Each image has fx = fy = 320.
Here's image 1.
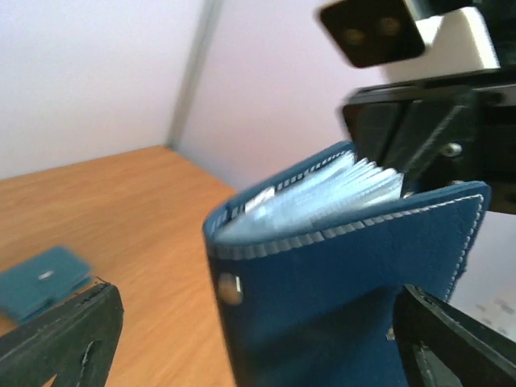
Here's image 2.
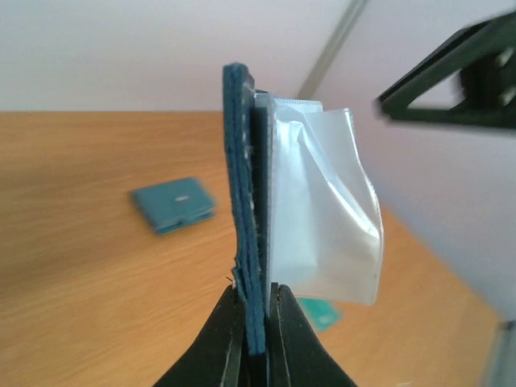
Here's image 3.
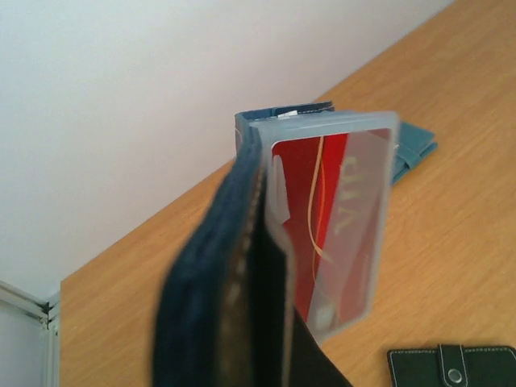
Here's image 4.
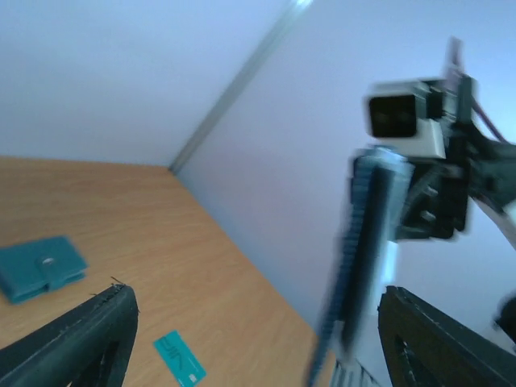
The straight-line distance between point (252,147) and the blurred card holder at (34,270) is 0.598 m.
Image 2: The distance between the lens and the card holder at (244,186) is 0.069 m.
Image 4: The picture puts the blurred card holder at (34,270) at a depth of 0.403 m.
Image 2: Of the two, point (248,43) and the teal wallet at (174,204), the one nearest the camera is the teal wallet at (174,204).
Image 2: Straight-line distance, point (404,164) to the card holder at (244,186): 0.764 m.
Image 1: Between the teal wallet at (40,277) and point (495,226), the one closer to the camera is the teal wallet at (40,277).
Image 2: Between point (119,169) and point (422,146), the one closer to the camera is point (119,169).
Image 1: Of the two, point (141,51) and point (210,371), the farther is point (141,51).
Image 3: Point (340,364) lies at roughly 0.329 m from the camera.
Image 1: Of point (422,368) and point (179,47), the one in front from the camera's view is point (422,368).
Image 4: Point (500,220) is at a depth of 0.354 m.
